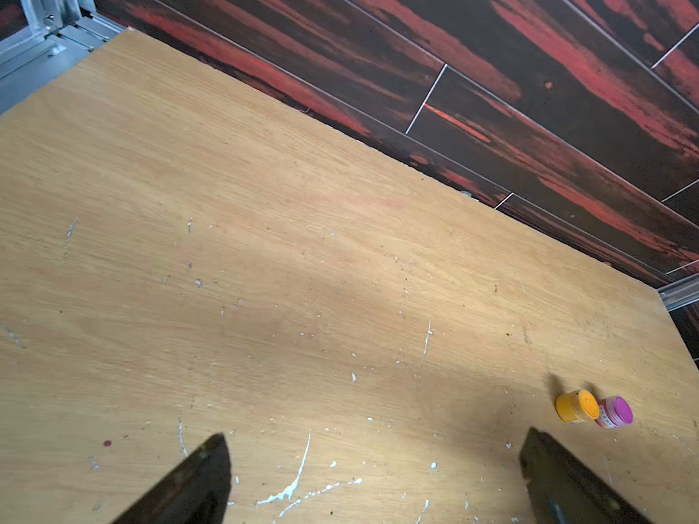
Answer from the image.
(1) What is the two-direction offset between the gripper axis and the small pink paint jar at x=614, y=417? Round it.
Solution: right by 31 centimeters / down by 24 centimeters
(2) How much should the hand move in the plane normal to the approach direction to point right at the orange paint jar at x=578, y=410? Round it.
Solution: right by 24 centimeters / down by 21 centimeters
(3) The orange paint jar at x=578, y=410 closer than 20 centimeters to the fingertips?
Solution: no
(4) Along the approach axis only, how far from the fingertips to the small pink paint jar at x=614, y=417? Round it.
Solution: 21 centimeters
